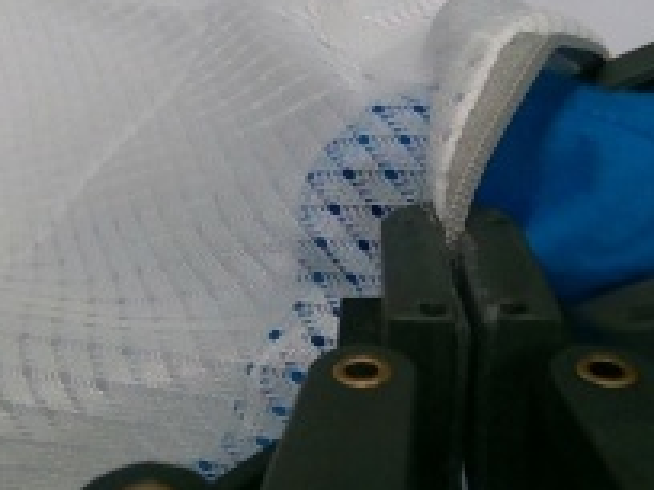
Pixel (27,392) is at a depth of 0.177 meters.
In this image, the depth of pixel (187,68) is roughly 0.256 meters.
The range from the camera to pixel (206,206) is 0.215 meters.
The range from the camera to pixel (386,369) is 0.071 meters.
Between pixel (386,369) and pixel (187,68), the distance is 0.208 meters.
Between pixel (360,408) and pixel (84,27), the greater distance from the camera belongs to pixel (84,27).
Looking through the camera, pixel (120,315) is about 0.191 meters away.
